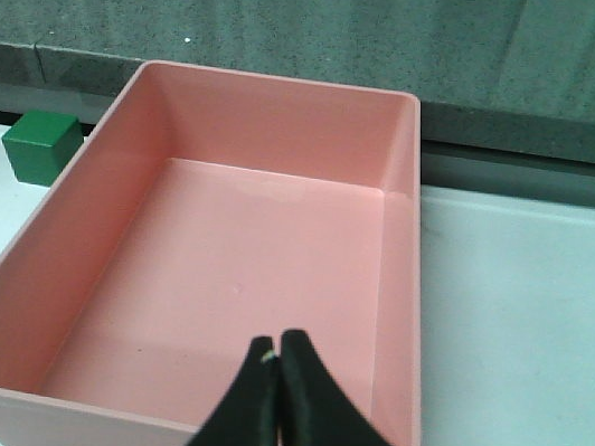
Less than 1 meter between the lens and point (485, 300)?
yes

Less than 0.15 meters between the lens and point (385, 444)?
yes

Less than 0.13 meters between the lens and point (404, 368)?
no

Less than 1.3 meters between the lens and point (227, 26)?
yes

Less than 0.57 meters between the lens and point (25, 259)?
yes

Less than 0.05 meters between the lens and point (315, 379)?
no

